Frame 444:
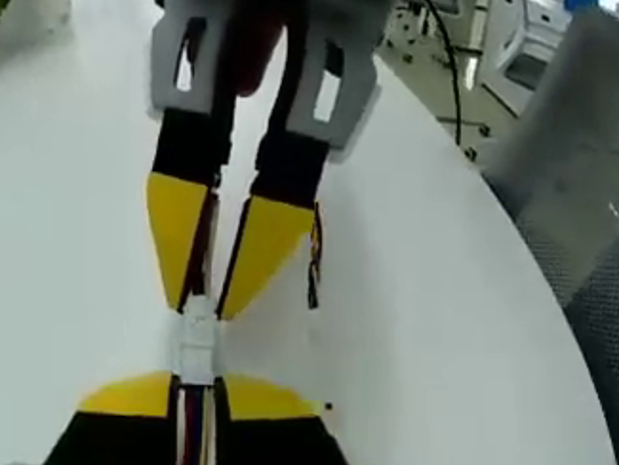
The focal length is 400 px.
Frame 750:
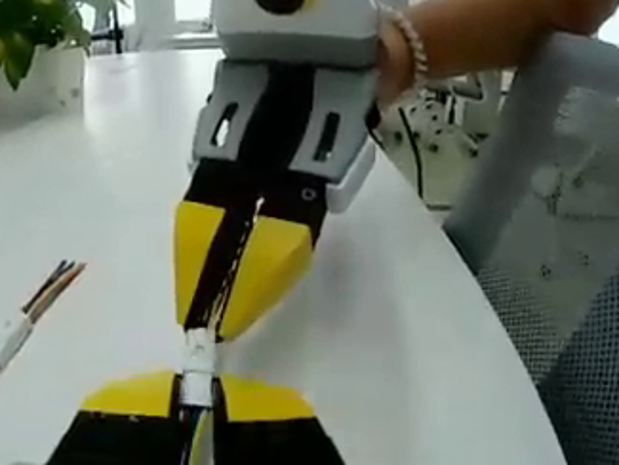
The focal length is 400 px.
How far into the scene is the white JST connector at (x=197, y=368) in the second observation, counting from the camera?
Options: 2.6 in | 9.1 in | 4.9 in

4.9 in

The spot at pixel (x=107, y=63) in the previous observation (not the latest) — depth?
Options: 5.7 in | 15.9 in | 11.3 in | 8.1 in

15.9 in

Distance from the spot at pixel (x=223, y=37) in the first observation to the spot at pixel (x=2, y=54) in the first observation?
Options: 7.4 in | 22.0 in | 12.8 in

22.0 in

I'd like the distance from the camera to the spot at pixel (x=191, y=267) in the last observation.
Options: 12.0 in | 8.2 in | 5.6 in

5.6 in

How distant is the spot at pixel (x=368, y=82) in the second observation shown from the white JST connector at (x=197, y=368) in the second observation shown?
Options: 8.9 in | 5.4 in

5.4 in

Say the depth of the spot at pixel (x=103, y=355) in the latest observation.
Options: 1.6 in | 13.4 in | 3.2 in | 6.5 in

6.5 in

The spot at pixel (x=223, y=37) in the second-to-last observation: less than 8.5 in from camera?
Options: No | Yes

Yes

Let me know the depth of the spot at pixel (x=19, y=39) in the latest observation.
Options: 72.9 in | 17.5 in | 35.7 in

17.5 in

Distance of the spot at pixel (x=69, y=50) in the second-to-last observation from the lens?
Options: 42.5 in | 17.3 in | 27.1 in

17.3 in

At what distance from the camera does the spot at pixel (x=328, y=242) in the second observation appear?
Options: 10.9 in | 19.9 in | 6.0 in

10.9 in

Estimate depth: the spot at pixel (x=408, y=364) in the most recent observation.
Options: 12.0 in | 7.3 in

7.3 in

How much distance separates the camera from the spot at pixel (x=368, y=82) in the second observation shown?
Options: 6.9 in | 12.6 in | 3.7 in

6.9 in

